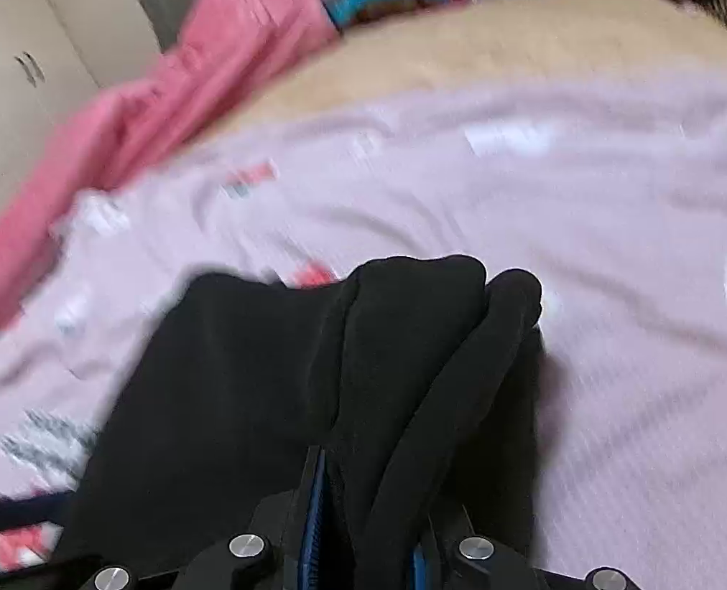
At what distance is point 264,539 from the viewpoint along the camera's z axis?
0.073 m

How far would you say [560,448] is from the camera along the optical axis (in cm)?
15.9

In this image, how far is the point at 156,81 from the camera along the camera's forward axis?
1.001 meters

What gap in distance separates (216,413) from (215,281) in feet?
0.345

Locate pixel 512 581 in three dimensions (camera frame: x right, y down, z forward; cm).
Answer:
(2.6, 4.8, 6.1)

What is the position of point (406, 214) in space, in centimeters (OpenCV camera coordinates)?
(3.0, -5.7, 30.9)

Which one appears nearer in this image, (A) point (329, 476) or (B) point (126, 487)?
(A) point (329, 476)

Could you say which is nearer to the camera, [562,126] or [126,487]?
[126,487]

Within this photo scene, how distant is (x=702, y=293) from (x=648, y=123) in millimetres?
219

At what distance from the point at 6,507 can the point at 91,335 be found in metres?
0.222

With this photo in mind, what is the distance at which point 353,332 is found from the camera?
0.454ft

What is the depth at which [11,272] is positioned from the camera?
21.52 inches

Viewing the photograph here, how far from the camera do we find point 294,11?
1.111 metres

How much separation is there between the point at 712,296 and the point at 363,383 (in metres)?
0.196

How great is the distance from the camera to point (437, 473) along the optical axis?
91 mm

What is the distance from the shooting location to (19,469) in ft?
0.879

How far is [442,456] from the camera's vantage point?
0.095 meters

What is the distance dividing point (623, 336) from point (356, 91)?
0.631 m

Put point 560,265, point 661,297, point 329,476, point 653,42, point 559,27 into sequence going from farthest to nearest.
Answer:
point 559,27 > point 653,42 > point 560,265 > point 661,297 > point 329,476

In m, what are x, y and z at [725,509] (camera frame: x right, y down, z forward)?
(0.140, 0.075, 0.110)

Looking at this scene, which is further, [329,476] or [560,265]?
[560,265]

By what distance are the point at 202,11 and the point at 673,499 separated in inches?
59.33

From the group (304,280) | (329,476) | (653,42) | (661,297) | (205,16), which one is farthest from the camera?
(205,16)
